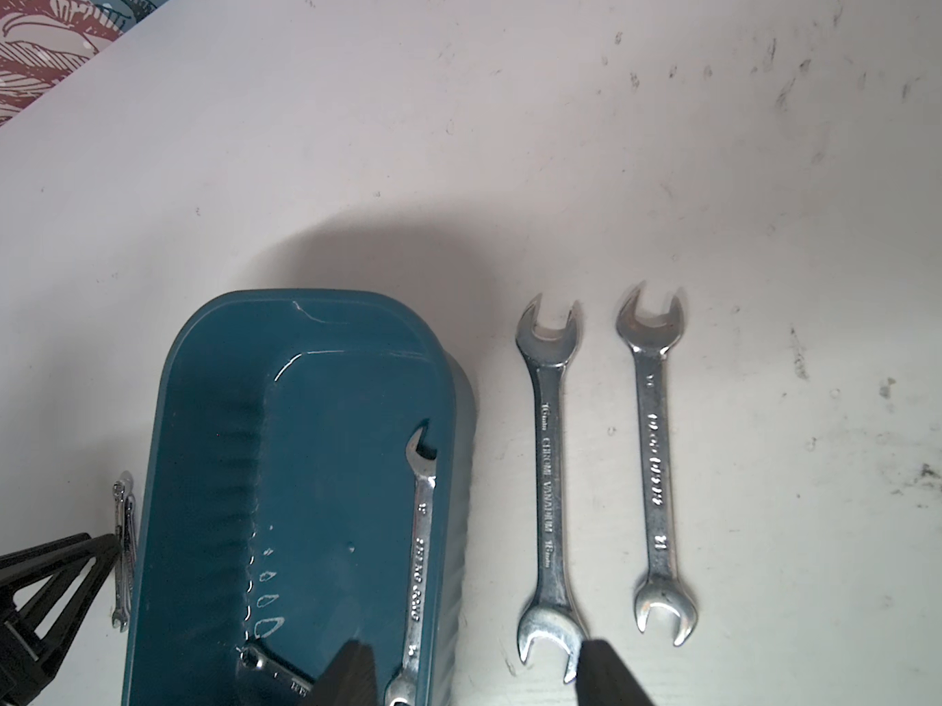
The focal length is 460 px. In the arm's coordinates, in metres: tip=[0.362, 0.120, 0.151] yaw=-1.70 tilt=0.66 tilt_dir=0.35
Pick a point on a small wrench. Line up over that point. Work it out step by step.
Small wrench: pixel (548, 619)
Where the gripper would land: (566, 544)
Gap right in the image ≈ -0.008 m
Gap up in the image ≈ -0.034 m
Image right, in the arm's axes = (cos(yaw), sin(yaw)) = (cos(-1.70), sin(-1.70)) = (-0.129, -0.992)
Image up, in the arm's axes = (-sin(yaw), cos(yaw)) = (0.992, -0.129)
Move = gap right * image right + gap up * image up = -0.008 * (-0.129, -0.992) + (-0.034) * (0.992, -0.129) = (-0.033, 0.012) m
New position = tip + move = (0.362, 0.120) + (-0.033, 0.012) = (0.329, 0.132) m
Distance to move = sqrt((-0.033)^2 + 0.012^2) = 0.035 m
Lined up before moving (within 0.02 m)? 0.035 >= 0.02, so no
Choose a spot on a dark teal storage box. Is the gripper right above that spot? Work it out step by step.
Dark teal storage box: pixel (302, 382)
Where the gripper would land: (566, 544)
Gap right in the image ≈ -0.158 m
Gap up in the image ≈ 0.080 m
Image right, in the arm's axes = (cos(yaw), sin(yaw)) = (cos(-1.70), sin(-1.70)) = (-0.129, -0.992)
Image up, in the arm's axes = (-sin(yaw), cos(yaw)) = (0.992, -0.129)
Move = gap right * image right + gap up * image up = -0.158 * (-0.129, -0.992) + 0.080 * (0.992, -0.129) = (0.100, 0.146) m
New position = tip + move = (0.362, 0.120) + (0.100, 0.146) = (0.462, 0.266) m
Distance to move = sqrt(0.100^2 + 0.146^2) = 0.177 m
Lined up (within 0.02 m)? 0.177 >= 0.02, so no
